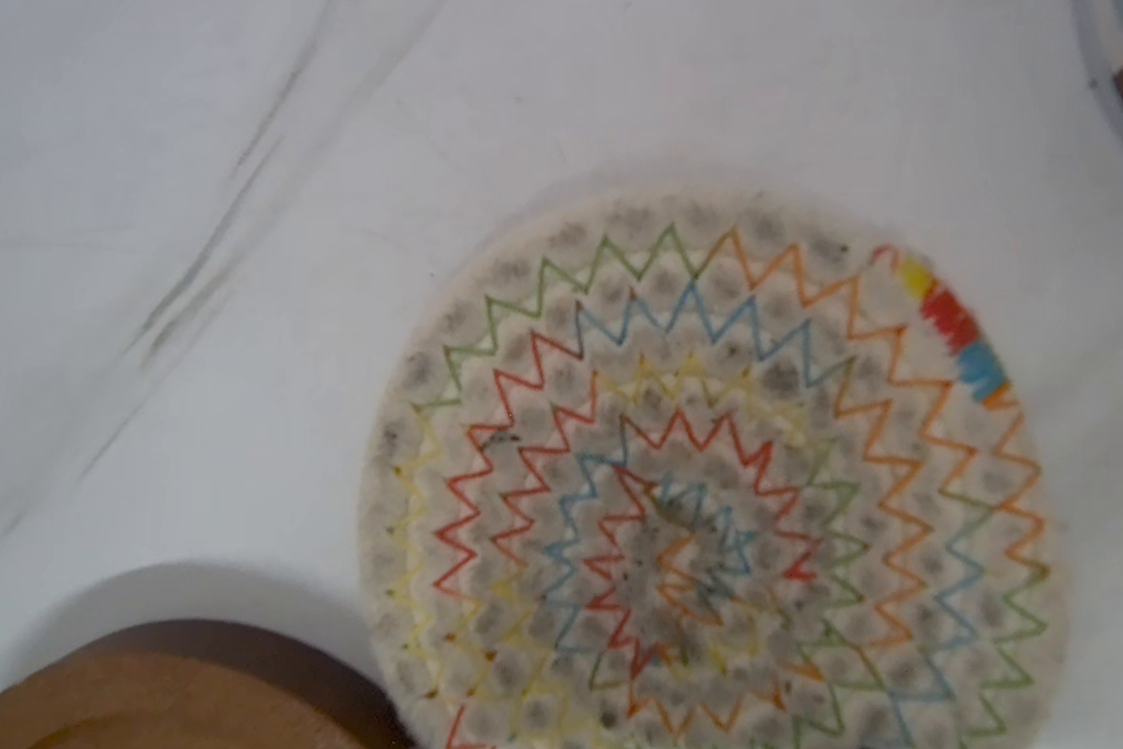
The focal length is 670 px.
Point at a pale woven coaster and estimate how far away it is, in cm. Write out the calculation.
Position in the image: (709, 562)
Edge pixels: (374, 605), (1038, 503)
Span in pixels = √((1038 − 374)² + (605 − 503)²) = 672 px
Actual span ≈ 9.9 cm
Depth = focal length × actual span / span in pixels = 670 × 9.9 / 672 = 9.9 cm
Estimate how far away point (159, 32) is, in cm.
10.4
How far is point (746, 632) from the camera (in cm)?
9.9
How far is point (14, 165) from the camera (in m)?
0.110
